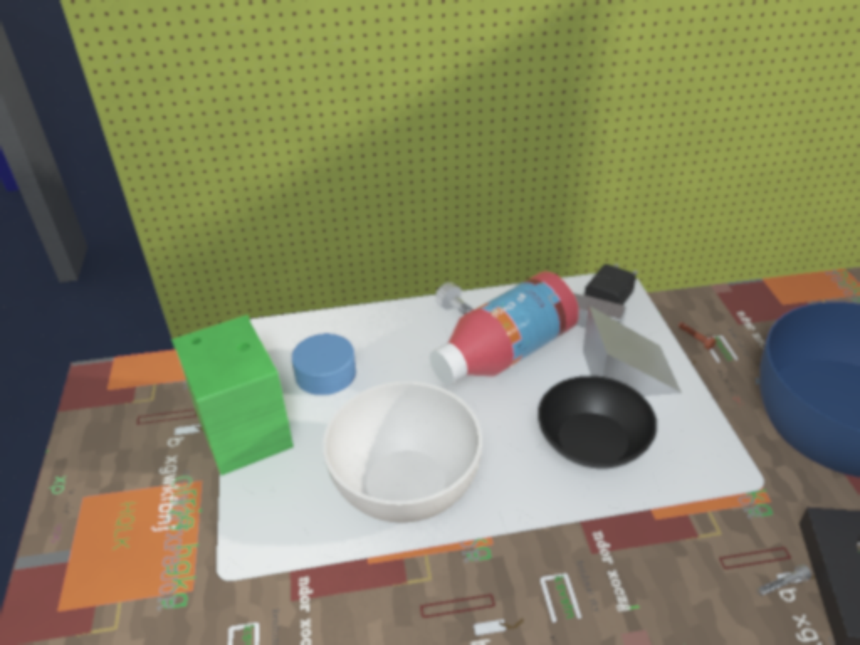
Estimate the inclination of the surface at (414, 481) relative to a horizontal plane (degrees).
0

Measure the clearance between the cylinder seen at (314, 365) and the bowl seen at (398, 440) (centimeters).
5.6

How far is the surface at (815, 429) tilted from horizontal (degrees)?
86

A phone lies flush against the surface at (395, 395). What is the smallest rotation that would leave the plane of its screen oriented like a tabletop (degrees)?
84

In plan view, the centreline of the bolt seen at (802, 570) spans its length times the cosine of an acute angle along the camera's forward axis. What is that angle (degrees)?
69

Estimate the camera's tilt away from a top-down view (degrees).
49

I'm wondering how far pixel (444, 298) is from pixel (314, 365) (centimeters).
13.7

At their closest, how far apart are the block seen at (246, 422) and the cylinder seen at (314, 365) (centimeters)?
2.4

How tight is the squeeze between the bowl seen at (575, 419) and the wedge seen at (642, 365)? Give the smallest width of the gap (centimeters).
0.4

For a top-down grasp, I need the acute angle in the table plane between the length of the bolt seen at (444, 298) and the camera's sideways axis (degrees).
51

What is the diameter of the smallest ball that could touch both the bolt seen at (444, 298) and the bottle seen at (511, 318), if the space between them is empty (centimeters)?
1.0

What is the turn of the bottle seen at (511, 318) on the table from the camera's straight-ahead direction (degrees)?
52

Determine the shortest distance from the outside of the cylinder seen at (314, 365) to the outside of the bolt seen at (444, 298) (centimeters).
9.5

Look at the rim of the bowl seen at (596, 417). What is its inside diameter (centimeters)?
8.0

